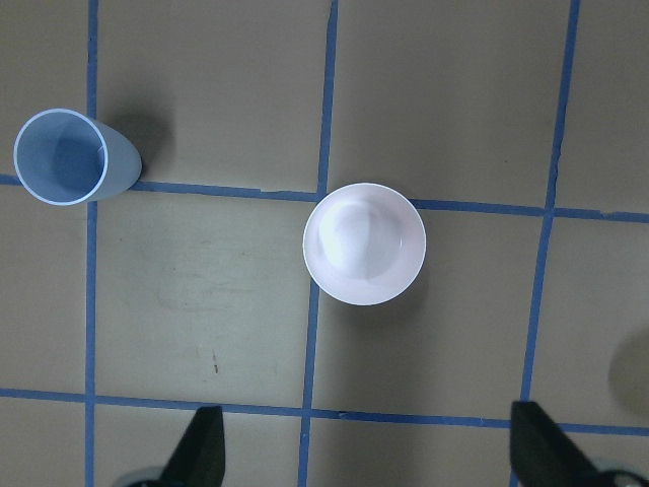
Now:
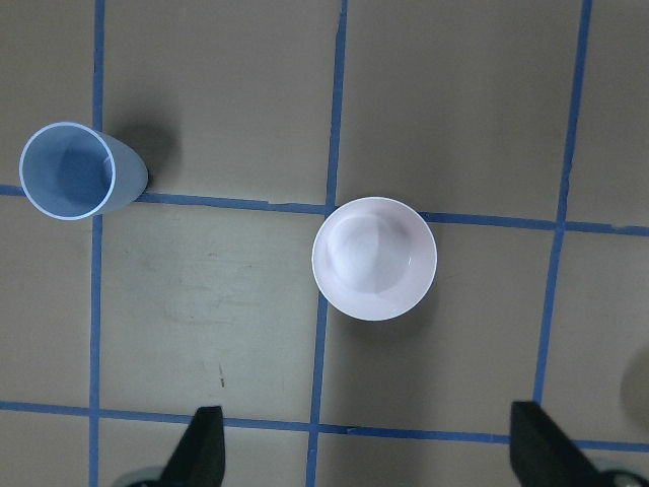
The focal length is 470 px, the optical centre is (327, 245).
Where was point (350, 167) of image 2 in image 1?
[341, 155]
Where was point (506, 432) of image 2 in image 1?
[497, 417]
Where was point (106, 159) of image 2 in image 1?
[100, 147]
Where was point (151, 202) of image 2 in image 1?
[145, 190]
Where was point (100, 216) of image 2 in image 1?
[95, 204]
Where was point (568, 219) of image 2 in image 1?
[557, 206]
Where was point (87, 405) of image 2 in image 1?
[83, 391]
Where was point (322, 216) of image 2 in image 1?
[314, 203]
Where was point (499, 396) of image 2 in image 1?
[489, 380]
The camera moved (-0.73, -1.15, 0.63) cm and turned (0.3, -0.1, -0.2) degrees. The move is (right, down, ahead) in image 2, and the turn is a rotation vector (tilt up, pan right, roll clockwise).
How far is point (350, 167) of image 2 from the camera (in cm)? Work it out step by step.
Match in image 1: (341, 155)
Lens distortion: small
Corrected for the turn = (341, 155) rotated by (-0.3, 0.1, 0.2) degrees = (342, 158)
Parallax in y = 158 - 167 = -9 px, too small to triangulate
Depth ≈ 48.3 cm
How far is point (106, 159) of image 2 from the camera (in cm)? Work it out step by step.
Match in image 1: (100, 147)
Lens distortion: small
Corrected for the turn = (100, 147) rotated by (-0.3, 0.1, 0.2) degrees = (102, 149)
Parallax in y = 149 - 159 = -10 px
Pixels from centre = 149 - 245 = -96 px
Depth = (focal length × move down - pixels from centre × move ahead) / parallax = (470 × (-1.15) - (-96) × 0.63) / (-10) = (-540.5 - (-60.48)) / (-10) = -480.02 / (-10) = 48.0 cm
